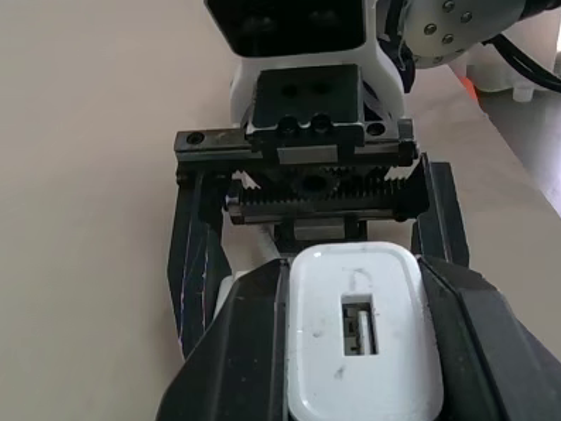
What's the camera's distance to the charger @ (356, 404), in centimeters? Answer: 7.1 cm
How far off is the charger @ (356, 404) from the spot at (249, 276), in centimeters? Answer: 2.9 cm
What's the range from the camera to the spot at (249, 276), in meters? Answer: 0.092 m
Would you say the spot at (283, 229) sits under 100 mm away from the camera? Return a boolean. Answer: False
